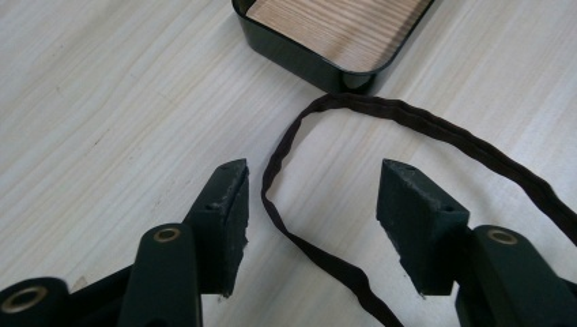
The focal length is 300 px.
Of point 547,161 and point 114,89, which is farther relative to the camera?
point 114,89

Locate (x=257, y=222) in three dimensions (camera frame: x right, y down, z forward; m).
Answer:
(-0.016, 0.031, 0.157)

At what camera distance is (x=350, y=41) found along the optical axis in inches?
6.89

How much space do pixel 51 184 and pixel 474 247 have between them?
212 mm

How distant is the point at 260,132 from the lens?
17.2 centimetres

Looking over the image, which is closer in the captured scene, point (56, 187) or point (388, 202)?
point (388, 202)

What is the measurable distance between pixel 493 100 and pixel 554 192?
0.057m

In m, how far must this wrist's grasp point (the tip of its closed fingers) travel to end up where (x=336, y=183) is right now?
0.049

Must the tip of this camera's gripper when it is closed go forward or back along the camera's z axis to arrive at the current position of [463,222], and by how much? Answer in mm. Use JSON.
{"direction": "back", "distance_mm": 44}

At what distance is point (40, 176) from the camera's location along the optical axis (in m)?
0.176

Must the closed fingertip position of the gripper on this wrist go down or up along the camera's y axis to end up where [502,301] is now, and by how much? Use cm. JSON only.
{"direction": "down", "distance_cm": 1.7}

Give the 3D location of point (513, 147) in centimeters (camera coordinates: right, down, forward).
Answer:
(12.1, -0.9, 15.7)

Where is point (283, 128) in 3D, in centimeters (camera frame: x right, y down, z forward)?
(-0.3, -2.0, 17.1)

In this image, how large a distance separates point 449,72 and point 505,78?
0.101 feet

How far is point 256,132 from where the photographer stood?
0.564 feet

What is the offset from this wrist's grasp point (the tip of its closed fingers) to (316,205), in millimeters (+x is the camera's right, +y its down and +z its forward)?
(5, 15, 44)

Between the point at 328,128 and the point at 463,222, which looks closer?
the point at 463,222

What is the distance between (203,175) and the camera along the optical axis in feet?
0.549

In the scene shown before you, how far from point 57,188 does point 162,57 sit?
102mm

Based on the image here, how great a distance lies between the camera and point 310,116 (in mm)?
172

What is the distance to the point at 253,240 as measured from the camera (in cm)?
15.5

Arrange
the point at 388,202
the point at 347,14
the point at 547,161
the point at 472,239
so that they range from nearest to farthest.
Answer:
the point at 472,239 < the point at 388,202 < the point at 547,161 < the point at 347,14

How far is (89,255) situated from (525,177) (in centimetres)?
23.5

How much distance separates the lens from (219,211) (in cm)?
7.0

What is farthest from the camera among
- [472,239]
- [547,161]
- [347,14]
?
[347,14]

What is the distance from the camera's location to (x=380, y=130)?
16.6cm

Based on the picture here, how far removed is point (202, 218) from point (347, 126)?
0.117m
